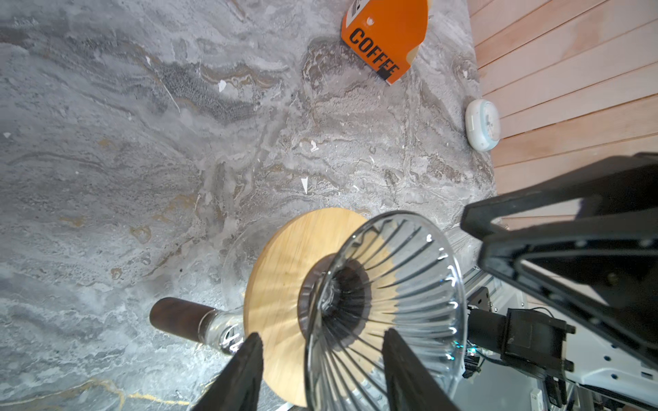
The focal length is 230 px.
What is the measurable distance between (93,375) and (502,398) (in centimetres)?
74.4

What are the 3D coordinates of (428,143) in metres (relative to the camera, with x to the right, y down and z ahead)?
(0.202, -0.121, 0.436)

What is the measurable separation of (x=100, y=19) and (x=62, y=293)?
21.0cm

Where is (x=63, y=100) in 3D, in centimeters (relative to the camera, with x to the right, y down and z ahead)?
(-20.1, -8.2, 17.9)

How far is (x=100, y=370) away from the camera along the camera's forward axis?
181mm

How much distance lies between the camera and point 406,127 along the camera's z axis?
1.326 feet

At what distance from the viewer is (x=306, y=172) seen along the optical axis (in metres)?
0.292

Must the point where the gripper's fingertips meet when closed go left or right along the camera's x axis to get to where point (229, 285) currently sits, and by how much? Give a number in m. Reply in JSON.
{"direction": "left", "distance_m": 0.093}

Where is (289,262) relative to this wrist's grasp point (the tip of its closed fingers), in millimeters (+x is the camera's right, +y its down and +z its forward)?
(-19, -22, 47)

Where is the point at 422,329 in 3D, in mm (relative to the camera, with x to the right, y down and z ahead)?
(65, 72, 149)

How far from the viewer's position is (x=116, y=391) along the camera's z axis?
18.5 cm

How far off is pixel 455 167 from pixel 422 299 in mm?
422

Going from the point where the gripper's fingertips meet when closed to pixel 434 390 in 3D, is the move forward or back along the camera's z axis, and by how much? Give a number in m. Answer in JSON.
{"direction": "back", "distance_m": 0.031}

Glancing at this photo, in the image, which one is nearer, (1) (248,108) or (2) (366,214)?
(1) (248,108)

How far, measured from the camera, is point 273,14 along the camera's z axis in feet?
0.915

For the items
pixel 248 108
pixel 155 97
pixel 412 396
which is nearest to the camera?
pixel 412 396

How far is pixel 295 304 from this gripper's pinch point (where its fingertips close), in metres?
0.050

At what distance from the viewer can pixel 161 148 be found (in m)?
0.211

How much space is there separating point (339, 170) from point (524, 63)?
22.90 inches

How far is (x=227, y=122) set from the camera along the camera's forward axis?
0.243m

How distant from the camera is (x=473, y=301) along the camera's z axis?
0.479 m

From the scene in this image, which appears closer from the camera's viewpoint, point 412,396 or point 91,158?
point 412,396

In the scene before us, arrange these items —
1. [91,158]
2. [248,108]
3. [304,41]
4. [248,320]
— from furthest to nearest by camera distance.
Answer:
[304,41]
[248,108]
[91,158]
[248,320]

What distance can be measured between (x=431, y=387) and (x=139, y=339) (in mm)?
234

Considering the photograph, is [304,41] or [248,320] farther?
[304,41]

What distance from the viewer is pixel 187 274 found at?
0.709ft

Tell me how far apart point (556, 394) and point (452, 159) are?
2.441 feet
